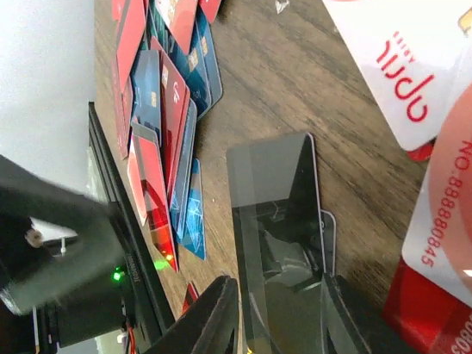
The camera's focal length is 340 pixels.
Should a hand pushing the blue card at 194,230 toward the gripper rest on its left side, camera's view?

Yes.

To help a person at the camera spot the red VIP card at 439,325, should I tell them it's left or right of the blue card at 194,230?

Right.

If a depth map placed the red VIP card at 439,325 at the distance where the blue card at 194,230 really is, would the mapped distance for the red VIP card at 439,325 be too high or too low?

Too high.

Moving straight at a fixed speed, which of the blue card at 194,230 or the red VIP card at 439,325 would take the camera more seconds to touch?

The blue card.

